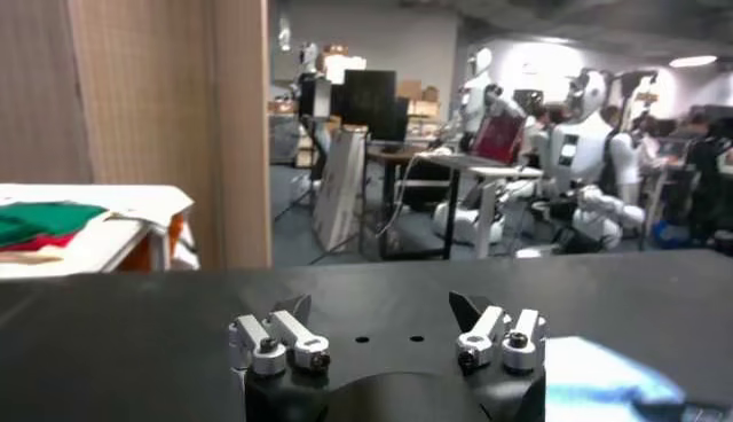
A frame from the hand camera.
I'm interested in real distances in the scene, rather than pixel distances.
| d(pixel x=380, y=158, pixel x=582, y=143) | 1.09 m |
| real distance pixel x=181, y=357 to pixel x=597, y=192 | 1.70 m |
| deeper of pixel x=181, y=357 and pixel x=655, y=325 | Pixel x=655, y=325 |
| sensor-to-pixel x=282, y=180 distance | 4.97 m |
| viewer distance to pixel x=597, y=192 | 1.58 m |
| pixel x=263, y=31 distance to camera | 1.24 m |
